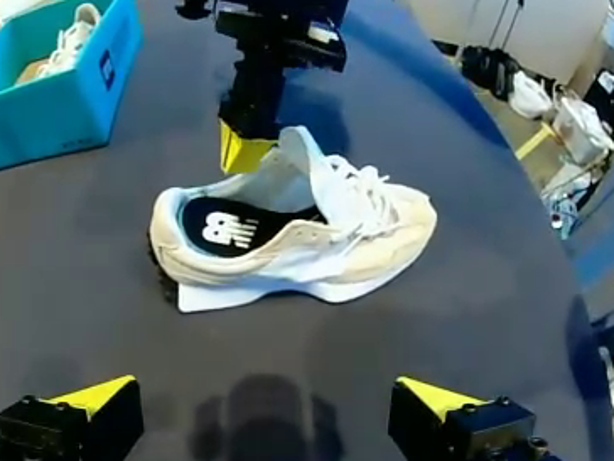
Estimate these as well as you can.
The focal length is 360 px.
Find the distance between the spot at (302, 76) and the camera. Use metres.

0.565 m.

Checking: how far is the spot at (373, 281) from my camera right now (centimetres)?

34.7 cm.

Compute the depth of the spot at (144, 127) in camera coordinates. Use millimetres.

471 mm.

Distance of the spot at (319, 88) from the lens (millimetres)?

550 mm.

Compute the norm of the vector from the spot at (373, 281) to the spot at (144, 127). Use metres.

0.385 m.

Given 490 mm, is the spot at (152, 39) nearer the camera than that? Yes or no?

No.

